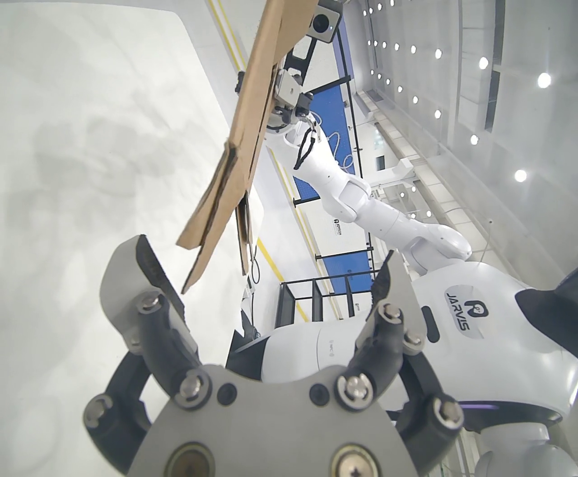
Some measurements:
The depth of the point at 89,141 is 25.5 centimeters.
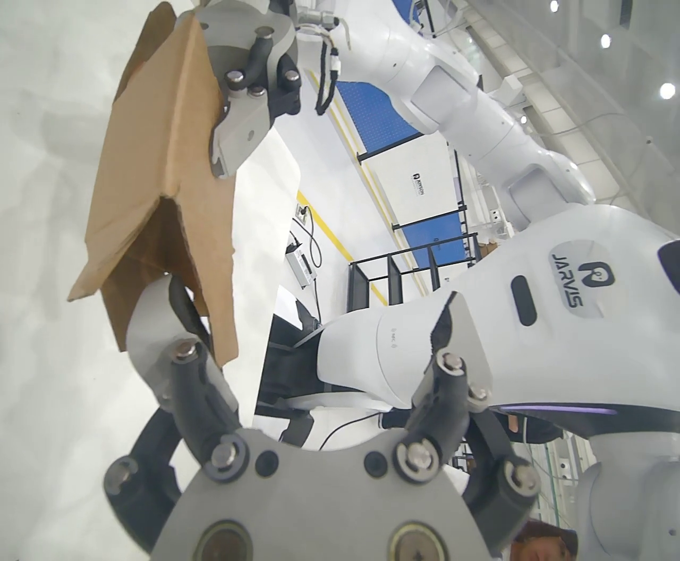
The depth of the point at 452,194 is 344.4 centimeters.
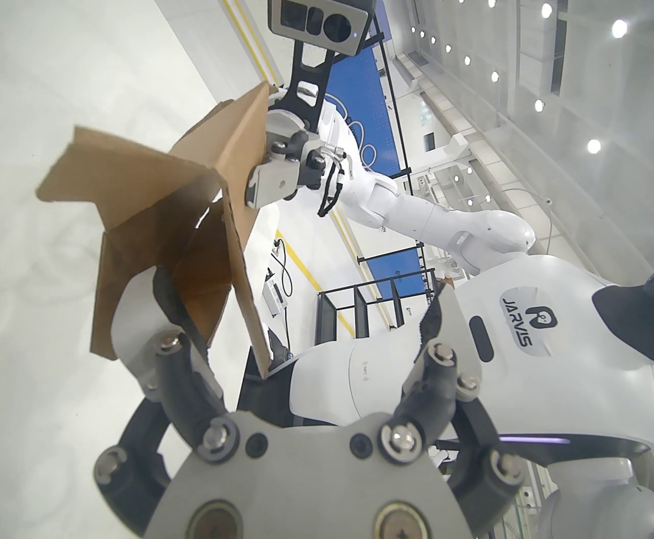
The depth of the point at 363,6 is 13.7 centimeters.
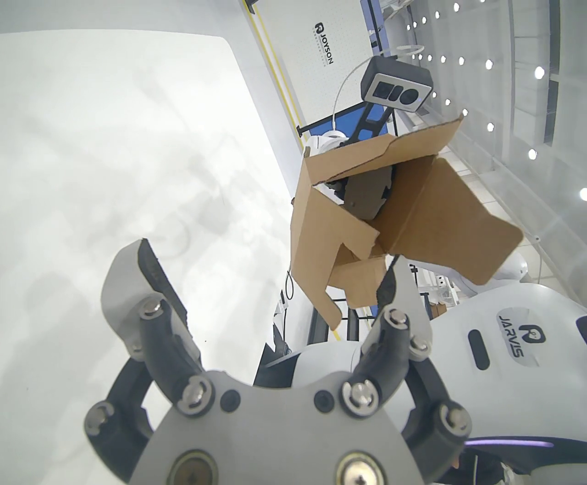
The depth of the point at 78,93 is 22.8 centimeters.
